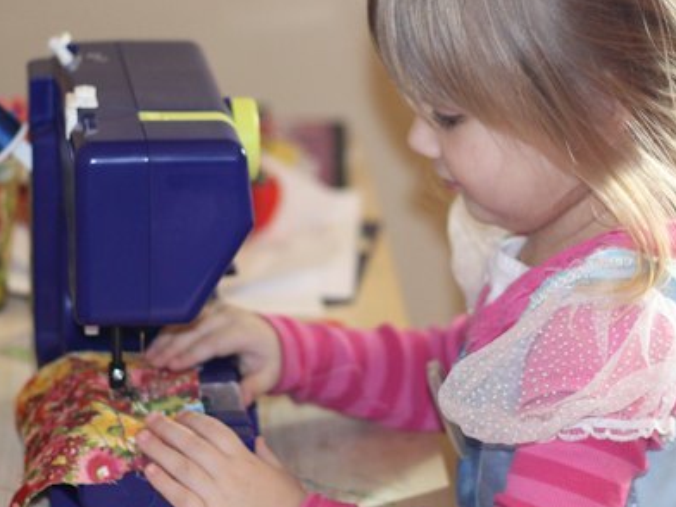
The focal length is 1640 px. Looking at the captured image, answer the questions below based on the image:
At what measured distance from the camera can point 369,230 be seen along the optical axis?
1.81 m

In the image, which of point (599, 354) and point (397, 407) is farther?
point (397, 407)

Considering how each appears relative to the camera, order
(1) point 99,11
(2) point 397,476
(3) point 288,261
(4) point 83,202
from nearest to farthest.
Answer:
(4) point 83,202 < (2) point 397,476 < (3) point 288,261 < (1) point 99,11

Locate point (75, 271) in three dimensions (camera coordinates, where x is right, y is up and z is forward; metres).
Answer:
(-0.17, -0.01, 1.08)

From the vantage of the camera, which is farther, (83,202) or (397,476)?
(397,476)

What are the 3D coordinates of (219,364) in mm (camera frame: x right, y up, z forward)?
(-93, -87, 1295)

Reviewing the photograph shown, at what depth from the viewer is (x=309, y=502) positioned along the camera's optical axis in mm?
1092

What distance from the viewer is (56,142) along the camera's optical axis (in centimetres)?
125

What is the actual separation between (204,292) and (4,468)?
0.26 metres

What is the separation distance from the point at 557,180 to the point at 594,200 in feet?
0.16

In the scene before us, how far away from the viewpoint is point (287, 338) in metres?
1.36

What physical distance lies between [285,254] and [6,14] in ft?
1.98

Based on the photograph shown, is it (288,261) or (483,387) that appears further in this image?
(288,261)

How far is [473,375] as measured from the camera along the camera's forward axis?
3.64ft

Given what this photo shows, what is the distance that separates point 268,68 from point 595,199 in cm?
107

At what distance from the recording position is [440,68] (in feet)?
3.58

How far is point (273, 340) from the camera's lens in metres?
1.35

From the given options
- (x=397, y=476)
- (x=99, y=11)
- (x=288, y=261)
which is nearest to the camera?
(x=397, y=476)

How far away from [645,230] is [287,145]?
944 millimetres

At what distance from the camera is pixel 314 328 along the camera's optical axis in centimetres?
139

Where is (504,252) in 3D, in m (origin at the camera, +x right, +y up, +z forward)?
(0.13, 0.00, 1.28)

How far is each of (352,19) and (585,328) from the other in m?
1.16

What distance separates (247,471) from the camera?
1.10 m
